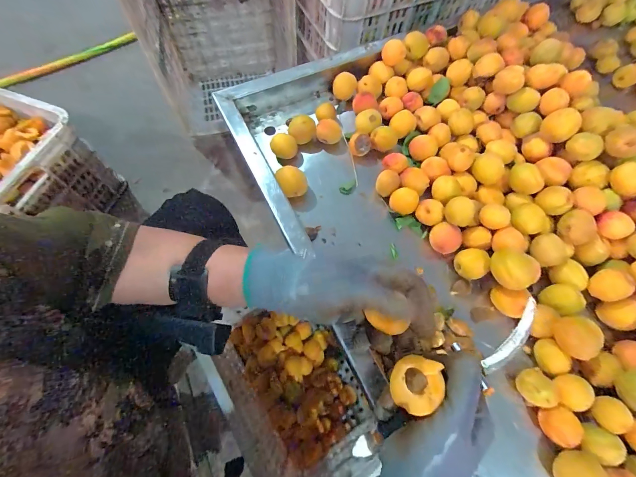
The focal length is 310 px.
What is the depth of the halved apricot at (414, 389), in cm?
25.3
